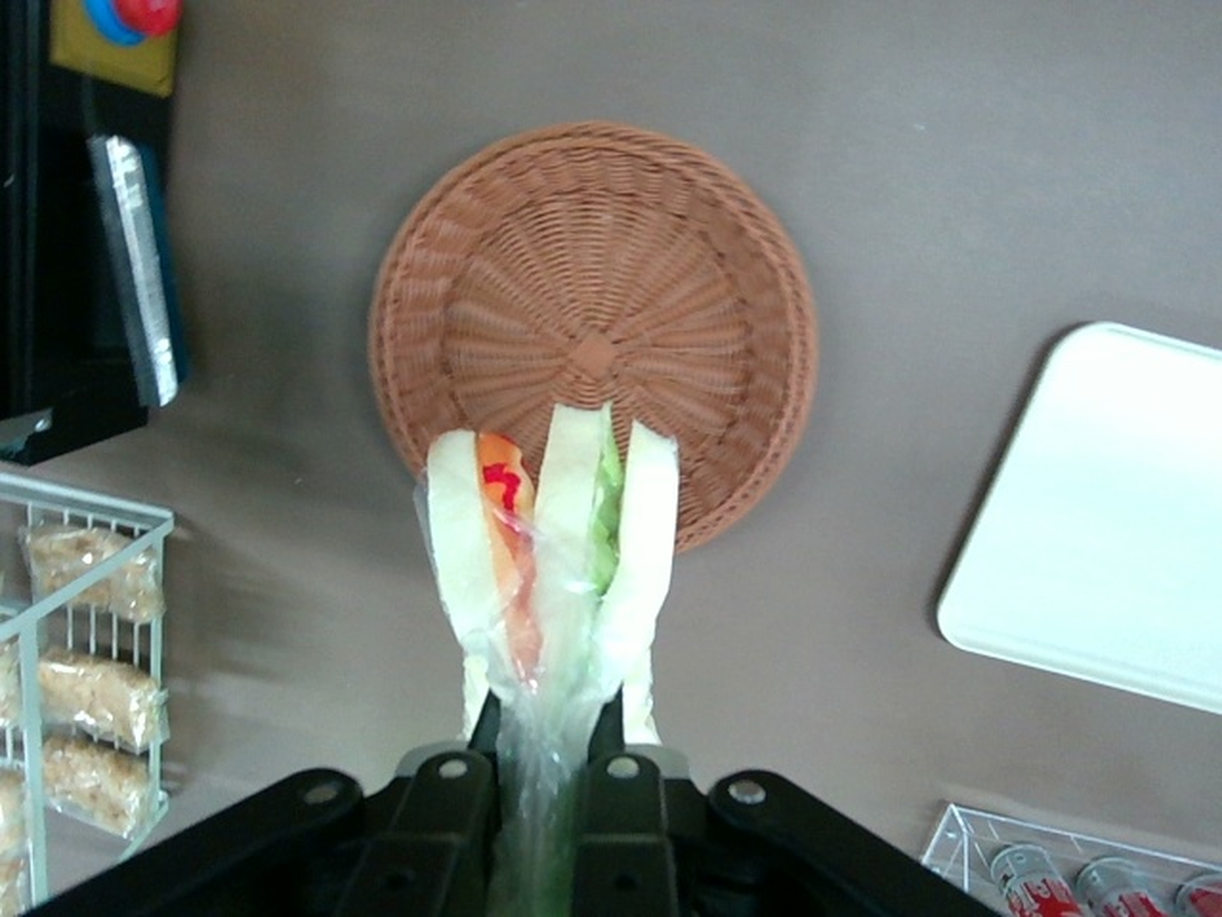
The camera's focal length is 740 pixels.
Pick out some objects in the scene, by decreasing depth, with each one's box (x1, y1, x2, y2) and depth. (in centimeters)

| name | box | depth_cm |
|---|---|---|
| wrapped bread roll | [44, 736, 157, 839] | 61.7 |
| wrapped bread roll | [38, 648, 166, 753] | 59.4 |
| wrapped bread roll | [23, 523, 164, 623] | 56.6 |
| white tray | [938, 323, 1222, 713] | 56.1 |
| round brown wicker basket | [370, 122, 817, 550] | 50.8 |
| white wire basket | [0, 472, 174, 906] | 49.6 |
| black machine | [0, 0, 183, 464] | 47.4 |

